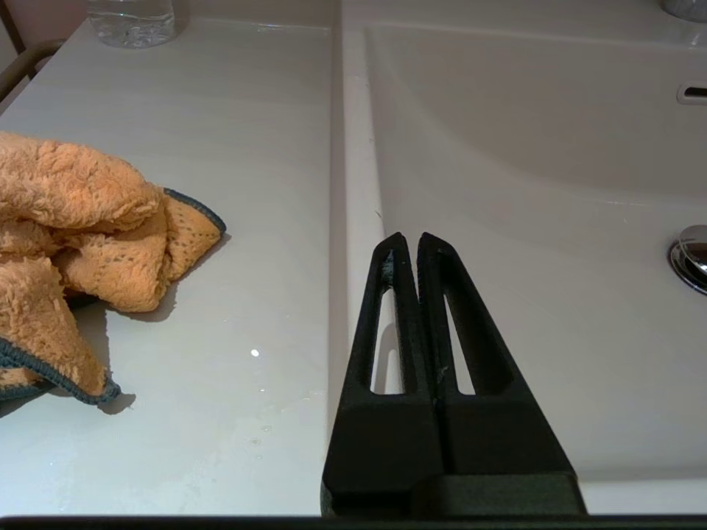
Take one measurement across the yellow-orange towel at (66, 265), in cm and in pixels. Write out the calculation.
Actual size ≈ 10.9 cm
Edge pixels: (54, 140), (80, 400)
Size in pixels = √((80 - 54)² + (400 - 140)²) = 261 px
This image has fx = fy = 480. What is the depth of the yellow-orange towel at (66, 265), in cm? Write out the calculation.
Depth = focal length · actual size / size in pixels = 480 · 10.9 / 261 = 20.0 cm
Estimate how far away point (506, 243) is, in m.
0.35
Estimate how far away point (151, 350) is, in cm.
22.0
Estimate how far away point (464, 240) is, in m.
0.34
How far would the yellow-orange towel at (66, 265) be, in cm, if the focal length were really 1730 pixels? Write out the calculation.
Depth = focal length · actual size / size in pixels = 1730 · 10.9 / 261 = 72.2 cm
